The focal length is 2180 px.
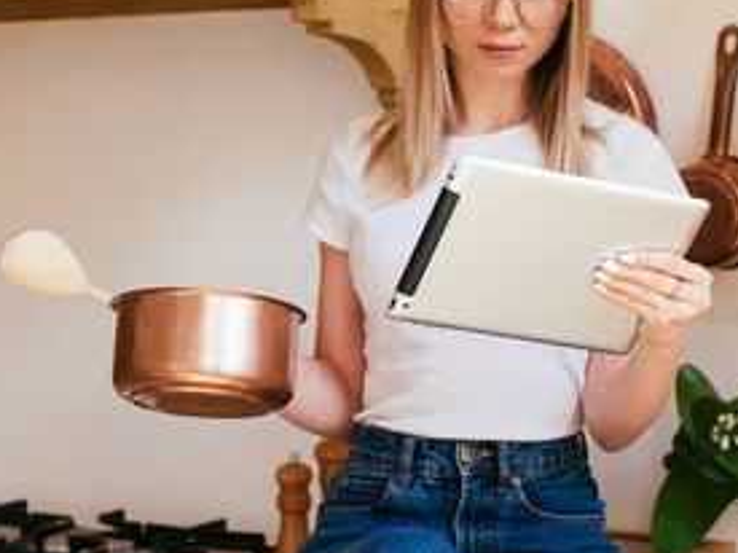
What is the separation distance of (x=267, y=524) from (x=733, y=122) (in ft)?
2.74

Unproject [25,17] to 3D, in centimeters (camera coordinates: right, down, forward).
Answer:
(-47, -35, 297)

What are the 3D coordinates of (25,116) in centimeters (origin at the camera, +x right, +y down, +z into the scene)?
(-47, -22, 300)

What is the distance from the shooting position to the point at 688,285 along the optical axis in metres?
1.90

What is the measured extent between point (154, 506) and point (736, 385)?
87 centimetres

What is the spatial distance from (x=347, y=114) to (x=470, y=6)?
2.00 feet

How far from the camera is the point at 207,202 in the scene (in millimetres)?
2831

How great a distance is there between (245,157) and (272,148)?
4 cm

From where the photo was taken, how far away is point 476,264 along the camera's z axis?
1.88 m

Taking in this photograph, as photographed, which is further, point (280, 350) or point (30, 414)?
point (30, 414)

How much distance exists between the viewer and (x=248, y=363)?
6.56 ft

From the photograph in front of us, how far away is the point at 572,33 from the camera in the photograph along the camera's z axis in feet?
6.94

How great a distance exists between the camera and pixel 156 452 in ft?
9.54

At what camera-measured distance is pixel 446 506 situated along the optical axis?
2.11m

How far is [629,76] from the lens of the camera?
2.45 metres

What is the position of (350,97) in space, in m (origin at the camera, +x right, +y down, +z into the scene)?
(-0.02, -0.22, 2.70)

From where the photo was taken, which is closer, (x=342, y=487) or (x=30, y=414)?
(x=342, y=487)

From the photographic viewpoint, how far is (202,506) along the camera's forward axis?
9.44 feet

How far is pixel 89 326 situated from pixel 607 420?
1.01 meters

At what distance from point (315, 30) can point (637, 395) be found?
60 cm
